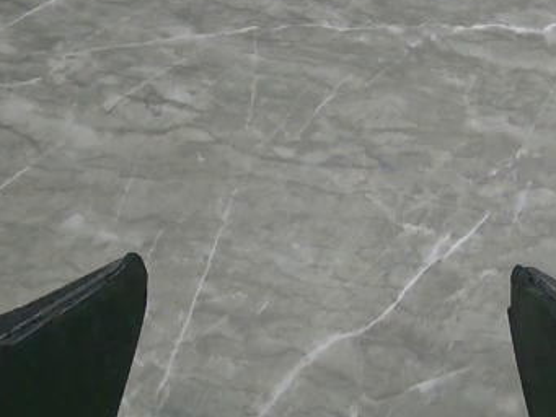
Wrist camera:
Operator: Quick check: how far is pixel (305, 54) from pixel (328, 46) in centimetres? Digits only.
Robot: 1.3
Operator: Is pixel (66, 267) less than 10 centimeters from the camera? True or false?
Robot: False
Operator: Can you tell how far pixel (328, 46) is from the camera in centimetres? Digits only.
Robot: 32.3
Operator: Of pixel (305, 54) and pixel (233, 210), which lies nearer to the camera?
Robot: pixel (233, 210)
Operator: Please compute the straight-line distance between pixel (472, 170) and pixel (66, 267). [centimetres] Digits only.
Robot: 17.5
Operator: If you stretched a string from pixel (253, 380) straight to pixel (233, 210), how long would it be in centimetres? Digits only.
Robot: 7.2
